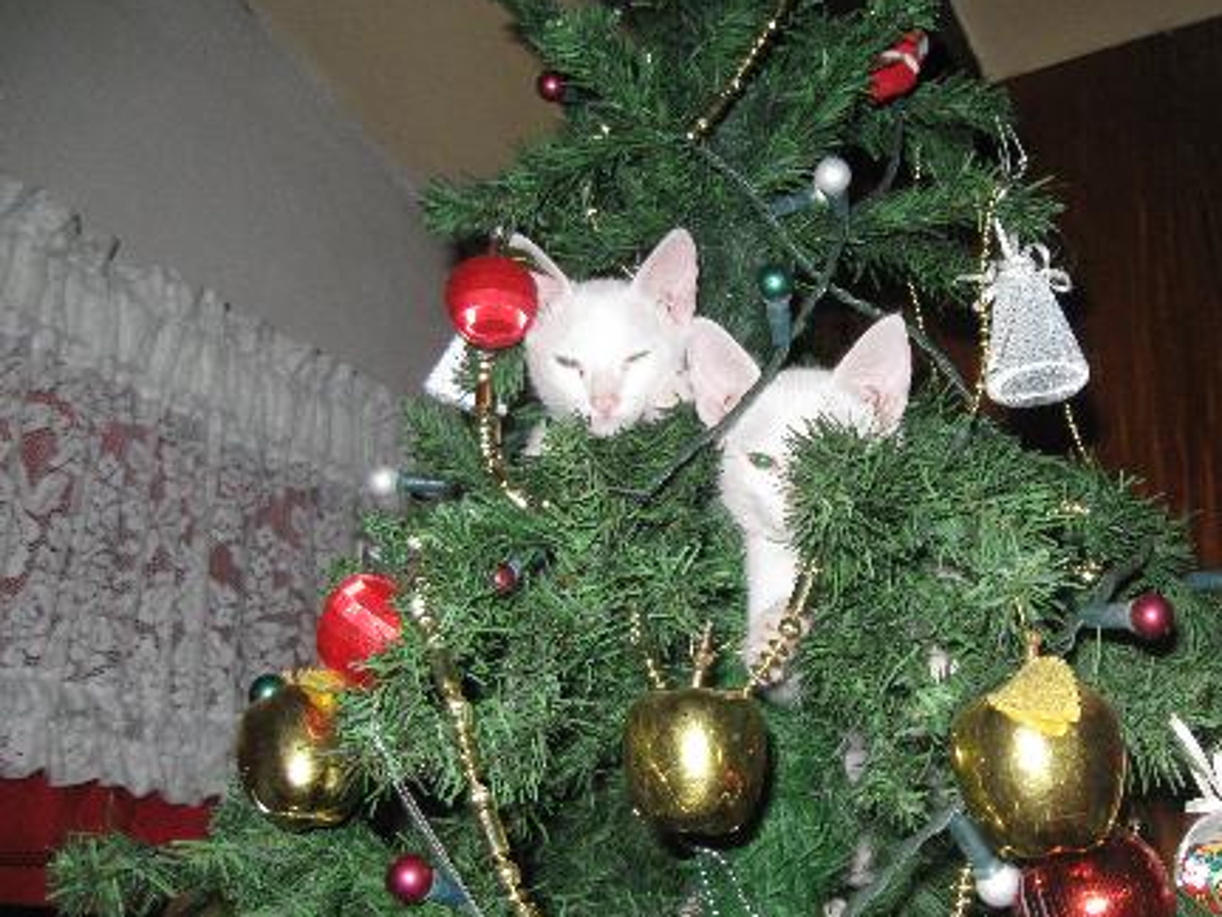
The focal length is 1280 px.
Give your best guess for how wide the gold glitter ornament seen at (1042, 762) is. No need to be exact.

7 centimetres.

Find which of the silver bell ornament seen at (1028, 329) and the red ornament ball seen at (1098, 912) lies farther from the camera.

The silver bell ornament.

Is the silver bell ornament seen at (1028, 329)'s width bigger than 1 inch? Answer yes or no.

Yes.

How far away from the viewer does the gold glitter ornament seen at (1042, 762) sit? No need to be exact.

43 centimetres.

